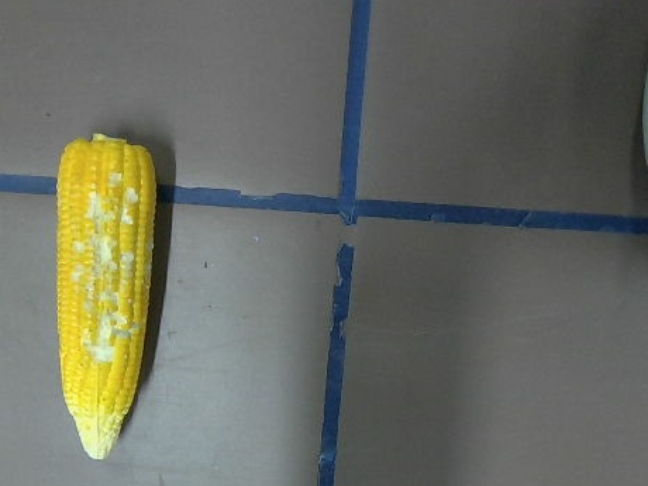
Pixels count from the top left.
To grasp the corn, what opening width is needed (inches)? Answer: 1.8
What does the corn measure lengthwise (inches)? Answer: 7.1
